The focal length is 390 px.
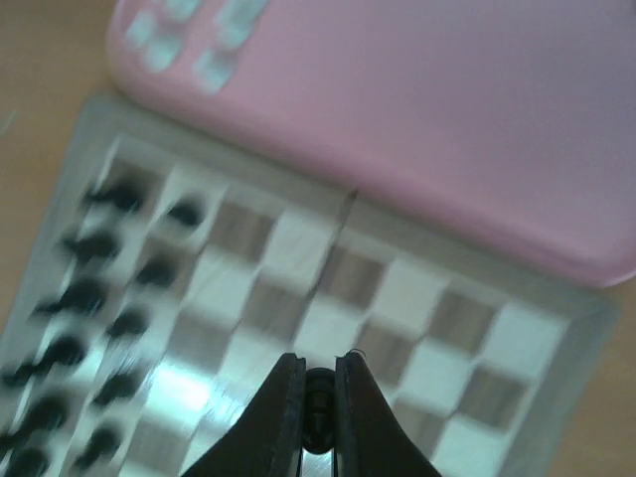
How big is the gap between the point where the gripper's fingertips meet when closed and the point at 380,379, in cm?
10.9

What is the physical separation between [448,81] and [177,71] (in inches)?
5.74

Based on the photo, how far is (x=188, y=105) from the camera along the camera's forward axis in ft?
0.658

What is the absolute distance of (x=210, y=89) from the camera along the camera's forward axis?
209mm

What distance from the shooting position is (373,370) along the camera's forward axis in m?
0.193

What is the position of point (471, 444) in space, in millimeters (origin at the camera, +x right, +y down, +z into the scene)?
(78, 105, 196)

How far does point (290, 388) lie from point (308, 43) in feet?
0.618

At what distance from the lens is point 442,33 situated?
205 mm

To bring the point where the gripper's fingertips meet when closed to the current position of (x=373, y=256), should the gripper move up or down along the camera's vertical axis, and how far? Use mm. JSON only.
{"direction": "up", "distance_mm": 25}

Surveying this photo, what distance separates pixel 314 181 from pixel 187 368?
11.4 cm

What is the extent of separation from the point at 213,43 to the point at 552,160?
0.192 metres

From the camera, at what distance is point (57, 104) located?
218 mm

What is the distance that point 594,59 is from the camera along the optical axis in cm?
20.3

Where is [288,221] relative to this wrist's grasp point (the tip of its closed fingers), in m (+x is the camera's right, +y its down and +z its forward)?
(-0.016, -0.042, 0.096)

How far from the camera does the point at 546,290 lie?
0.191m

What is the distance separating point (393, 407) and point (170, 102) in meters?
0.194

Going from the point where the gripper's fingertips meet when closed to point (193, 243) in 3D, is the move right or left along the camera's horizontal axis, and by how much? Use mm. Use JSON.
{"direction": "left", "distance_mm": 63}

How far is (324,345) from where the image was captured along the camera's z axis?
19.3cm

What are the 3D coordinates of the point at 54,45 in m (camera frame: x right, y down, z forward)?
(-0.148, -0.108, 0.216)

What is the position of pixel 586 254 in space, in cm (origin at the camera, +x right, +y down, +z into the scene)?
(14.3, 0.9, 20.6)

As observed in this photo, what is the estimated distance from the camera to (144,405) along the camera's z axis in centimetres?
19.9

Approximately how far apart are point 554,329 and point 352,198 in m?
0.120
